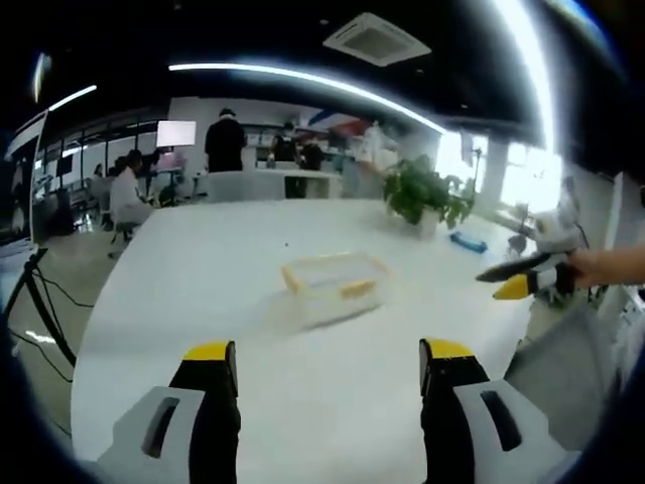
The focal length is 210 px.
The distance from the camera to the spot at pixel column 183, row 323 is 27.4 cm.
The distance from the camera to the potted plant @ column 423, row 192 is 74.6 cm.
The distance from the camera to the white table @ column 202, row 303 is 32.9 cm.
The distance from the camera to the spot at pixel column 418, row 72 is 255.5 cm.
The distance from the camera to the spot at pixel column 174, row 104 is 250.5 cm.
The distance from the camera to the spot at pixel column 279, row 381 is 22.1 cm.
